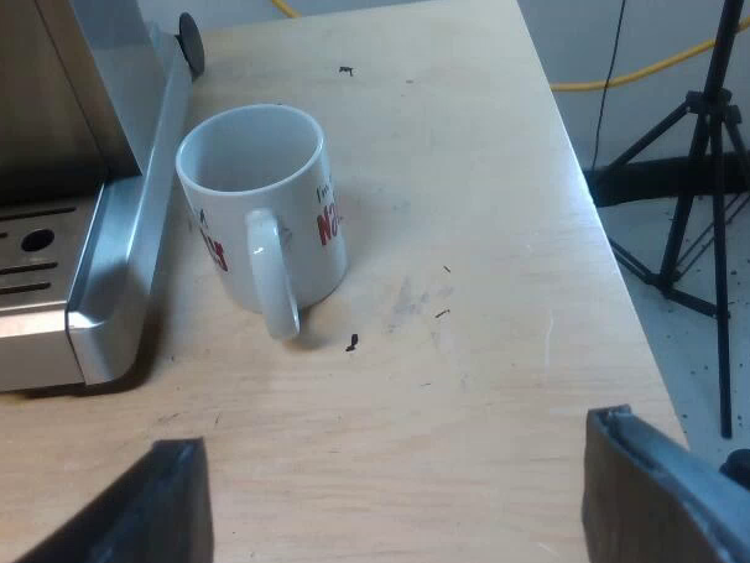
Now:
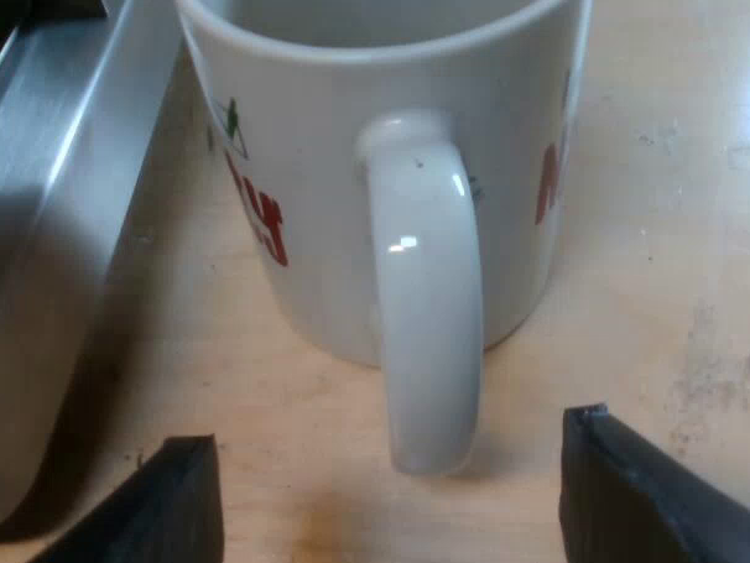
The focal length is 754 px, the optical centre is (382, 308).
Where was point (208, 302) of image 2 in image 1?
[196, 296]
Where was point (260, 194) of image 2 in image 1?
[214, 242]
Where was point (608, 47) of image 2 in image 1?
[385, 164]
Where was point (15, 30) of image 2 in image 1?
[103, 185]
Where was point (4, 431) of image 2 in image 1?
[124, 337]
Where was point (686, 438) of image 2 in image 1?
[393, 326]
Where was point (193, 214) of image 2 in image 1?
[185, 260]
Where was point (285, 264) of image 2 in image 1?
[227, 270]
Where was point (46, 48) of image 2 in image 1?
[118, 192]
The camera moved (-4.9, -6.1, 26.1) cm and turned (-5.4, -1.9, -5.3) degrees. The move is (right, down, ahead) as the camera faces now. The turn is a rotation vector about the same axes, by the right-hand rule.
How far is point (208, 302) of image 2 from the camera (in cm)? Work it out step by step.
Same point in image 1: (196, 296)
Lens distortion: small
Without the rotation = (196, 296) rotated by (5.4, 1.9, 5.3) degrees = (226, 209)
Shift in y = 209 - 302 = -93 px
Pixels from centre = 209 - 308 = -99 px
Depth = (focal length · move down - pixels from centre · move ahead) / shift = (754 · (-6.1) - (-99) · 26.1) / (-93) = (-4599.4 - (-2583.9)) / (-93) = -2015.5 / (-93) = 21.7 cm
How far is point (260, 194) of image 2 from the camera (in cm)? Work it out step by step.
Same point in image 1: (214, 242)
Lens distortion: small
Without the rotation = (214, 242) rotated by (5.4, 1.9, 5.3) degrees = (248, 156)
Shift in y = 156 - 194 = -38 px
Pixels from centre = 156 - 308 = -152 px
Depth = (focal length · move down - pixels from centre · move ahead) / shift = (754 · (-6.1) - (-152) · 26.1) / (-38) = (-4599.4 - (-3967.2)) / (-38) = -632.2 / (-38) = 16.6 cm
